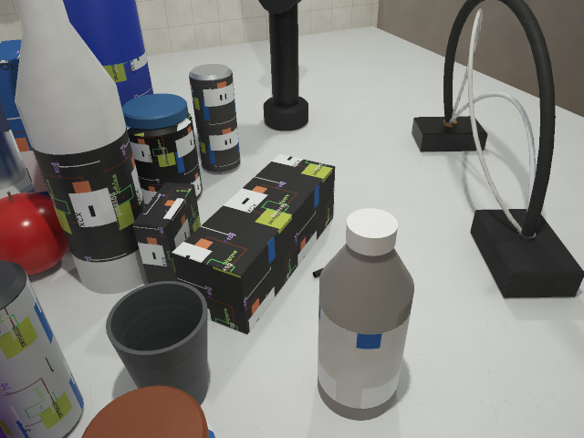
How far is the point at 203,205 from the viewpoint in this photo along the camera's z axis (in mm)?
579

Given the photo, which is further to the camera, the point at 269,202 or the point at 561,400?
the point at 269,202

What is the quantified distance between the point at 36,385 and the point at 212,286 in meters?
0.144

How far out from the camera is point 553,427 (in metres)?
0.339

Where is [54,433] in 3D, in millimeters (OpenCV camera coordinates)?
(-164, 148, 328)

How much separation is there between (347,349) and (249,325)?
12.9cm

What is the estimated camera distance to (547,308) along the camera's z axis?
43.1cm

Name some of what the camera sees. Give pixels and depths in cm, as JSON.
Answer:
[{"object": "bottle", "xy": [363, 318], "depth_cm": 28.5}, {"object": "jar", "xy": [161, 142], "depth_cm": 51.5}, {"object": "cup", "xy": [159, 328], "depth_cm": 36.1}, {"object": "box", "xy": [166, 228], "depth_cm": 41.0}]

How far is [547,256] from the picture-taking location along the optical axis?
440 mm

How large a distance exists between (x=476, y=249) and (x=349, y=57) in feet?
2.219

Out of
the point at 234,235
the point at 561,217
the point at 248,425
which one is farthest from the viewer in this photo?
the point at 561,217

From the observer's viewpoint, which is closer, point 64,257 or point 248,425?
point 248,425

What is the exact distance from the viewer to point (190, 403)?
23.6cm

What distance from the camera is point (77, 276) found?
18.84 inches

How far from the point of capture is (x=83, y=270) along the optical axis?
1.466 feet

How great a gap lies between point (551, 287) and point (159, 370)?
348 mm

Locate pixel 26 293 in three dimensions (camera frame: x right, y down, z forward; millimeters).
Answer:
(-157, 44, 281)

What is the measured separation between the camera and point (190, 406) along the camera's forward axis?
23.5 centimetres
